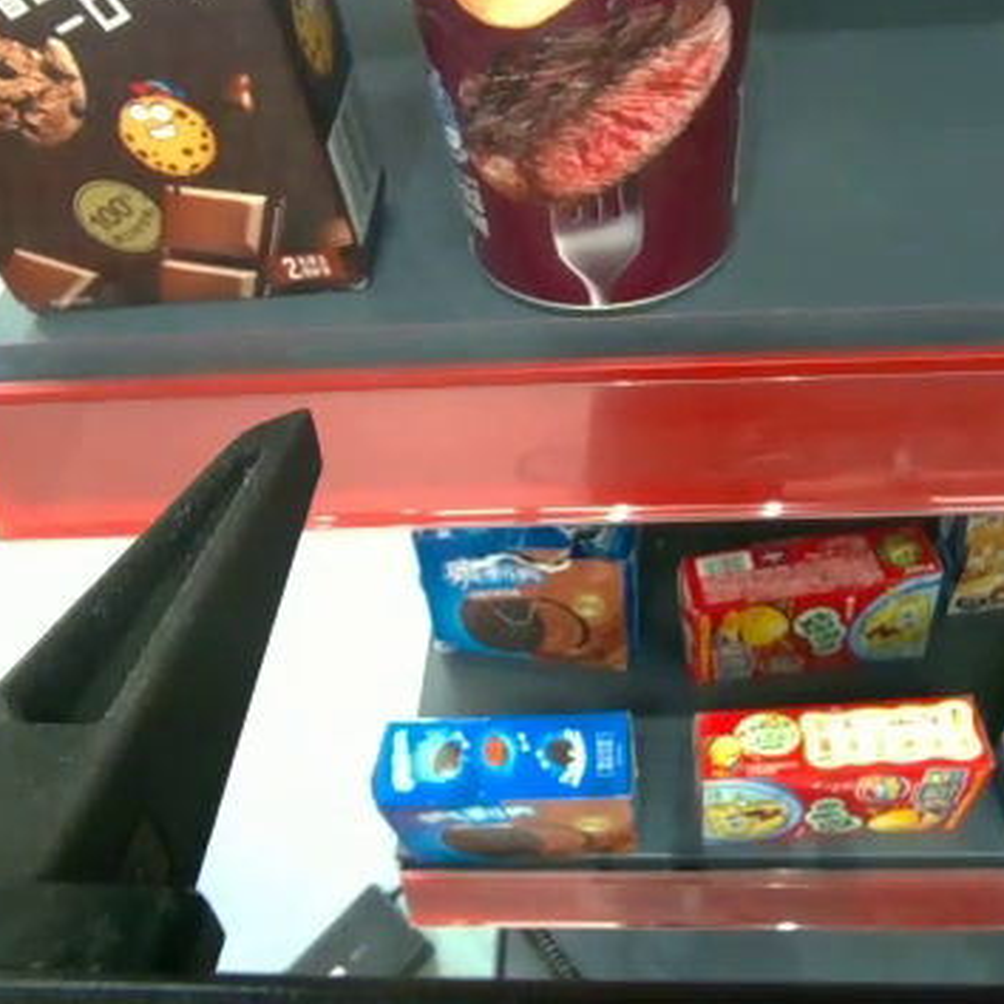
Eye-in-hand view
Operator: Looking at this photo directly, which side of the picture is the brown cookie box at <123, 114> on, right or left?
Robot: Left
Operator: Splitting the image down the middle and listing items per half, on which half's list, left or right, does the orange box at <821, 772> not appear?
Robot: Left
